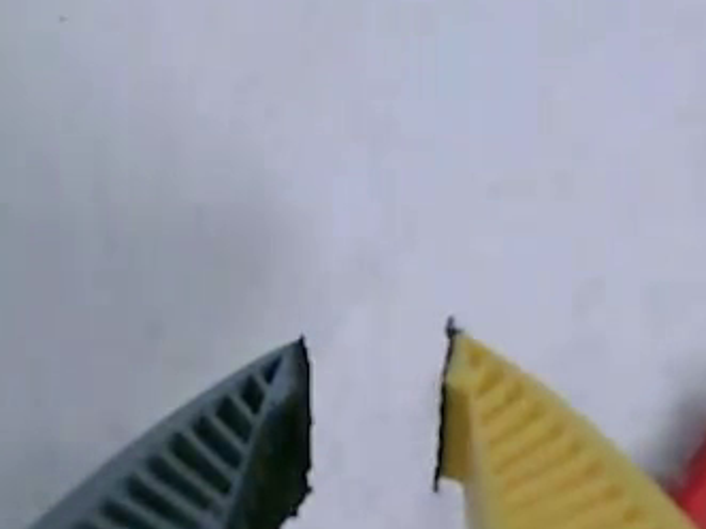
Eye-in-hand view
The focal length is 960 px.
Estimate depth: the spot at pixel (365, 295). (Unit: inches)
Maybe 6.7 inches.
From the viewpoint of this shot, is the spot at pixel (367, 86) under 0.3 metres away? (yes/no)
Yes
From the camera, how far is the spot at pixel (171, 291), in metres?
The camera is 0.170 metres from the spot at pixel (171, 291).
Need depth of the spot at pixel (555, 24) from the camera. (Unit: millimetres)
That's 179 millimetres.
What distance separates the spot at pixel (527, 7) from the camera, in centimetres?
It's roughly 17.9 centimetres from the lens.
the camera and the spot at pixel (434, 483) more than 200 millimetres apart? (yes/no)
No
